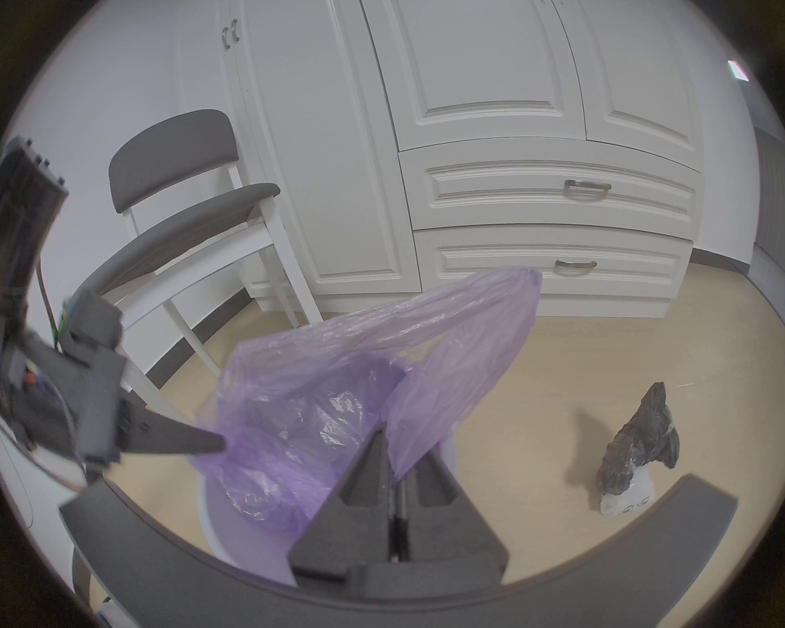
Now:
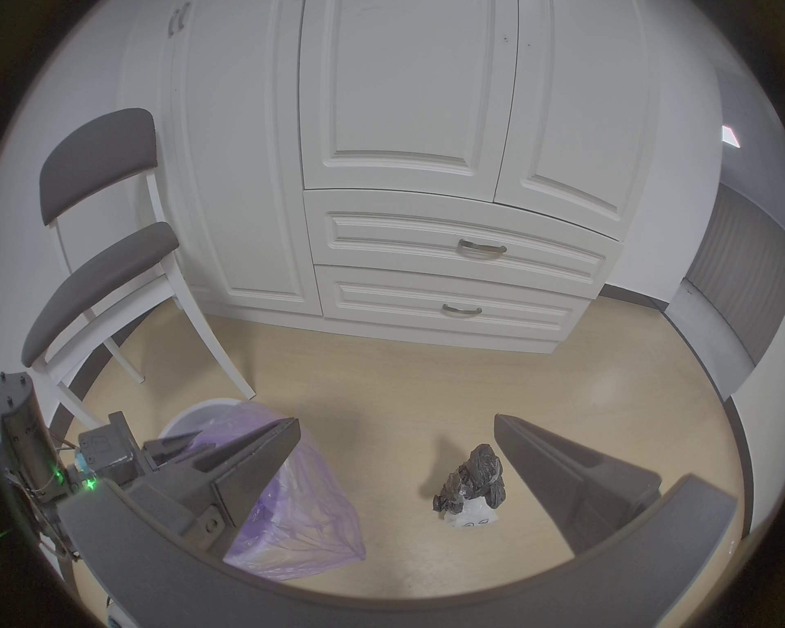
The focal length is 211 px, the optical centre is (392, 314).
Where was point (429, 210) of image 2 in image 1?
[529, 153]
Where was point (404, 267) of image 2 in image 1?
[511, 219]
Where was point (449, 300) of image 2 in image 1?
[560, 255]
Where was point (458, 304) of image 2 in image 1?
[570, 258]
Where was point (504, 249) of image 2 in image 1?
[609, 186]
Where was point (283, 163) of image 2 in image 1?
[374, 130]
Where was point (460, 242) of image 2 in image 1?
[566, 182]
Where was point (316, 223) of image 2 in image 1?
[414, 184]
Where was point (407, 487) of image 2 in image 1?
[550, 474]
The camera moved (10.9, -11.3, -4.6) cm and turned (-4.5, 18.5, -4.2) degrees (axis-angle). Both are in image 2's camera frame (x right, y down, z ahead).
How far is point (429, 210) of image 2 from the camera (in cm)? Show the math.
Same point in image 1: (529, 153)
Lens distortion: too large to triangulate
Estimated depth ≈ 40.0 cm
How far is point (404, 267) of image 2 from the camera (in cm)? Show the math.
Same point in image 1: (511, 219)
Lens distortion: too large to triangulate
Estimated depth ≈ 49.3 cm
